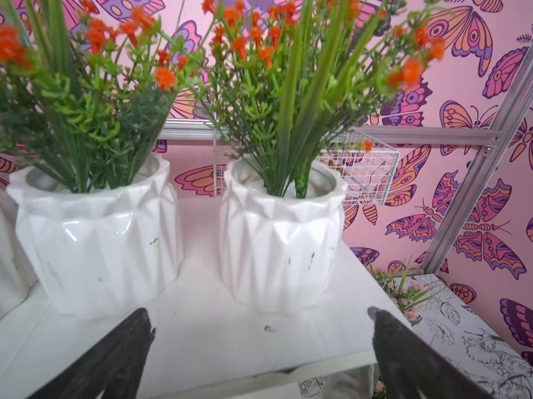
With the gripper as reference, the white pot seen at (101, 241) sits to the left.
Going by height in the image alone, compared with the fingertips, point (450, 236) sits higher.
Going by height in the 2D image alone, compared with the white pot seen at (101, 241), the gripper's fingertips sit lower.
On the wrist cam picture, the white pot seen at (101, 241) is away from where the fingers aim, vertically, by 12 millimeters up.
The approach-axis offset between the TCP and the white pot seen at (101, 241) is 36 millimeters.
